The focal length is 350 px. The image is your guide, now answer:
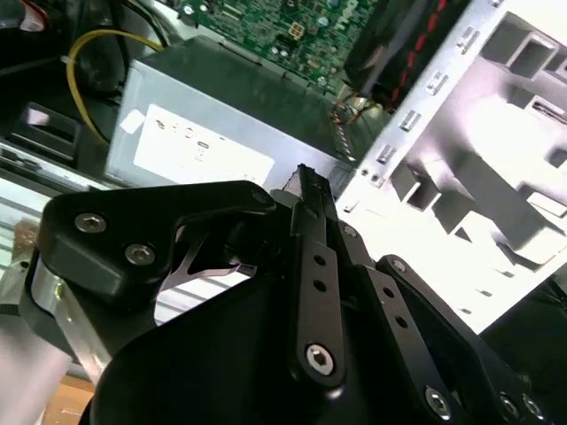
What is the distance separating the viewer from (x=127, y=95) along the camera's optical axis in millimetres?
200

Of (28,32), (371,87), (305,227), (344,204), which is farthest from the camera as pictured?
(28,32)

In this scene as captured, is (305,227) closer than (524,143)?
Yes

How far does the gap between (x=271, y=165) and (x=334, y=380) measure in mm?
167

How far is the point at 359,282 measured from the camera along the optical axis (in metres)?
0.100

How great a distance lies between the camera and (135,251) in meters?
0.076

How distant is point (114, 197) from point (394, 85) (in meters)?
0.157

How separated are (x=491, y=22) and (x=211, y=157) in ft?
0.528

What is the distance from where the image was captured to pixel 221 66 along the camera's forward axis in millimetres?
261

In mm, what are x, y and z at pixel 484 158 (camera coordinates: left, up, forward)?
(-213, 53, 367)

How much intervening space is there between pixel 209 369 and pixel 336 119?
24.3 cm

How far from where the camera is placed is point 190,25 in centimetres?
31.6

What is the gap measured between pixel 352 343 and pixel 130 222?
0.196 feet

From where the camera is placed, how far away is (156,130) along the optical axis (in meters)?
0.210

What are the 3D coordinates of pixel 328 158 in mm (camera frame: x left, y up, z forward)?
(-28, 31, 215)

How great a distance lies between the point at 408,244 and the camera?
17.26 inches

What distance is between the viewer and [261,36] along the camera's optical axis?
30.9 cm

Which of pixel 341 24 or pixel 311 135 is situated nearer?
pixel 311 135

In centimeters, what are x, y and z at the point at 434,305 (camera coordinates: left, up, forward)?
(-4.6, -2.9, 10.5)

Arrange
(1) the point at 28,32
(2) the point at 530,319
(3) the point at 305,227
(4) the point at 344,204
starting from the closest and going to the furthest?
(3) the point at 305,227 → (4) the point at 344,204 → (1) the point at 28,32 → (2) the point at 530,319

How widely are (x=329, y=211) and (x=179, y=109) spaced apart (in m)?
0.118

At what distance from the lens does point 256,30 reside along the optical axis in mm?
307

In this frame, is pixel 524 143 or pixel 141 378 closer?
pixel 141 378
